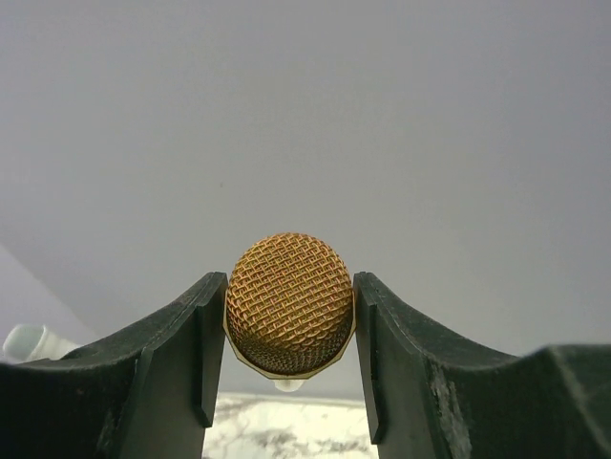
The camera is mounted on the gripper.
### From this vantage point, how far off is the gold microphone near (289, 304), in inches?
5.6 inches

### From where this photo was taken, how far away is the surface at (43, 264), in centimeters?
77.5 centimeters

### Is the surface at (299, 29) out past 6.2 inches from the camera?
Yes

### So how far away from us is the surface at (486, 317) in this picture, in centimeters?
50.5 centimeters

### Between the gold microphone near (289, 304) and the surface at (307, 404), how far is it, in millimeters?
698 millimeters

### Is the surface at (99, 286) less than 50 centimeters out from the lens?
No

